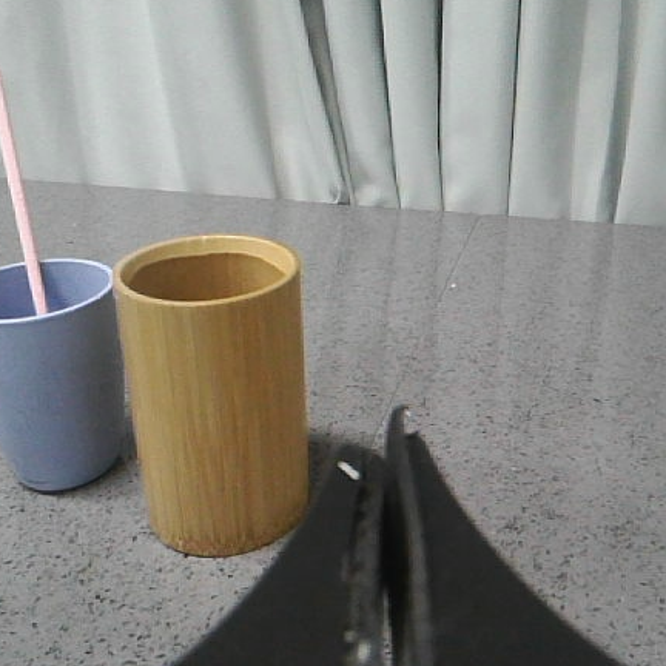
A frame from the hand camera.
Input: If a laser pointer's dot moved from the blue cup at (43, 372) to the tan bamboo cup at (208, 302) on a screen displaying this picture, would it travel right or left?
Output: right
Input: If you scanned the image starting at its right edge, which would you reach last, the blue cup at (43, 372) or the tan bamboo cup at (208, 302)?
Output: the blue cup
